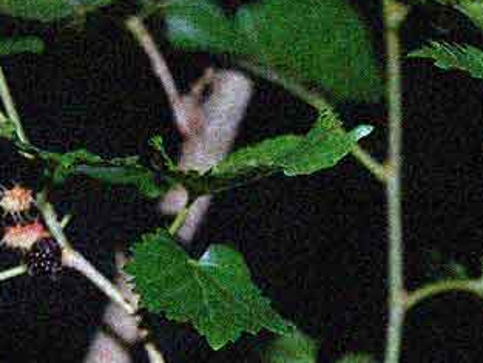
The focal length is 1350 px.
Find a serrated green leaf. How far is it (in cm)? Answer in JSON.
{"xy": [280, 156], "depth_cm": 45.5}
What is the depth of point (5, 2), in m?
0.50
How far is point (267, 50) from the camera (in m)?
0.57
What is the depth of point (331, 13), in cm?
58.3
